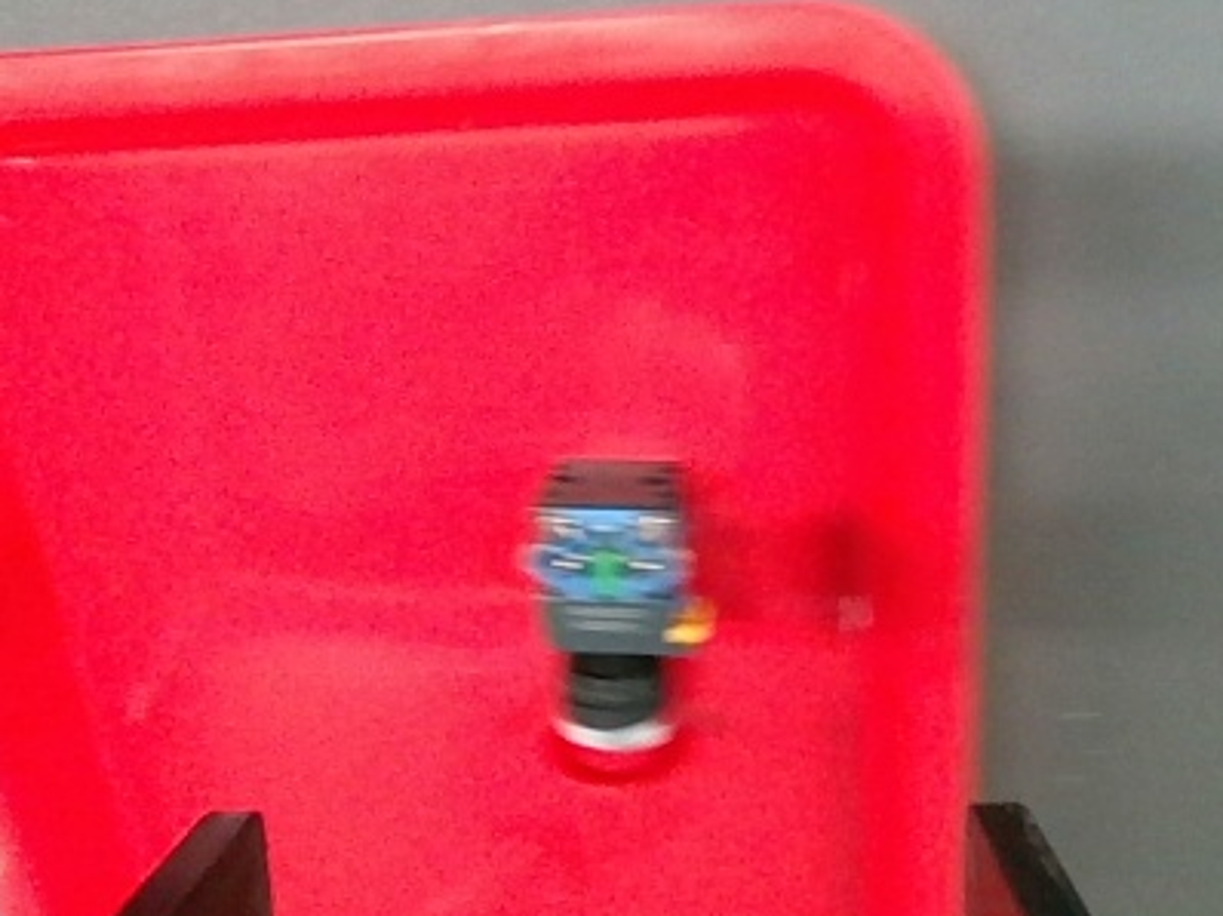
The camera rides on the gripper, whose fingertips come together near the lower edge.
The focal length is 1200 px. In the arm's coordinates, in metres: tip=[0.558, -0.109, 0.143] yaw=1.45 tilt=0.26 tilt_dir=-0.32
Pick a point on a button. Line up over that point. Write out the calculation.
Button: pixel (613, 607)
Where the gripper would land: (680, 526)
Offset right in the image ≈ -0.016 m
Offset up in the image ≈ -0.019 m
Image right, in the arm's axes = (cos(yaw), sin(yaw)) = (cos(1.45), sin(1.45)) = (0.121, 0.993)
Image up, in the arm's axes = (-sin(yaw), cos(yaw)) = (-0.993, 0.121)
Move = offset right · image right + offset up · image up = -0.016 · (0.121, 0.993) + (-0.019) · (-0.993, 0.121) = (0.017, -0.018) m
New position = tip + move = (0.558, -0.109) + (0.017, -0.018) = (0.575, -0.127) m
Length of the move = √(0.017² + (-0.018)²) = 0.025 m
Lined up to begin with (within 0.02 m)? 0.025 ≥ 0.02, so no
